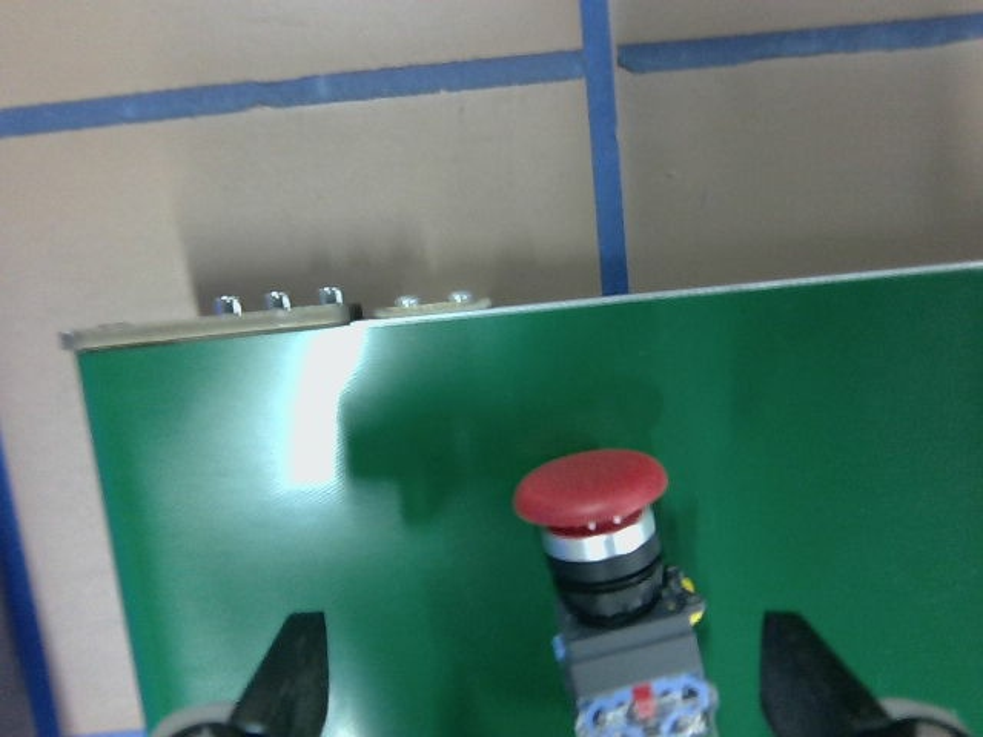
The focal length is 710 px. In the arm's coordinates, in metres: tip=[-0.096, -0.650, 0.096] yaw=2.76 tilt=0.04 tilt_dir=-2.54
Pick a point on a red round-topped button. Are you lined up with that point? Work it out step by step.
Red round-topped button: pixel (612, 567)
Spot straight below the gripper: (537, 562)
Gap right in the picture ~ 0.019 m
Gap up in the picture ~ 0.002 m
Picture right, in the arm's axes = (cos(yaw), sin(yaw)) = (cos(2.76), sin(2.76)) = (-0.928, 0.372)
Picture up, in the arm's axes = (-sin(yaw), cos(yaw)) = (-0.372, -0.928)
Move = gap right * picture right + gap up * picture up = 0.019 * (-0.928, 0.372) + 0.002 * (-0.372, -0.928) = (-0.018, 0.005) m
Goal = tip + move = (-0.096, -0.650) + (-0.018, 0.005) = (-0.114, -0.645) m
Length of the move = sqrt((-0.018)**2 + 0.005**2) = 0.019 m
Lined up (within 0.02 m)? 0.019 < 0.02, so yes
